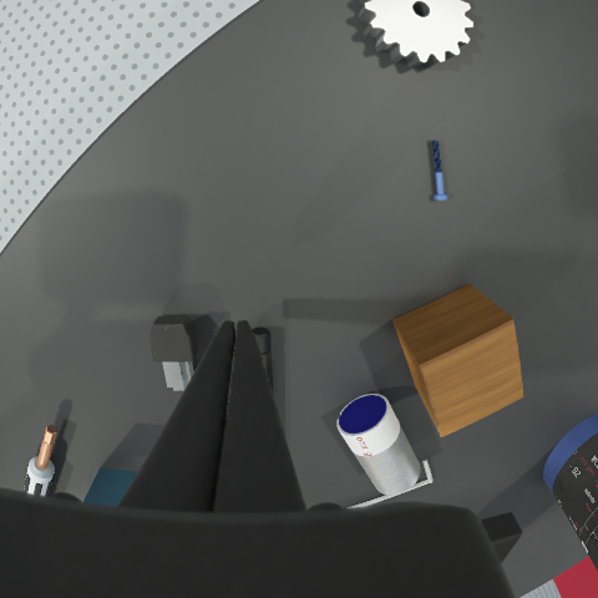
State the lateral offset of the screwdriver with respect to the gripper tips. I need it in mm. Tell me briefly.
It's 121 millimeters to the left.
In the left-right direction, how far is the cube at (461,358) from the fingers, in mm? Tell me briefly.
Around 80 millimeters to the right.
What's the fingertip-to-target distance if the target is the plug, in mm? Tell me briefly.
About 32 millimeters from the plug.
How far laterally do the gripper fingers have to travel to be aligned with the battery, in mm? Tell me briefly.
Looks like 61 millimeters to the right.
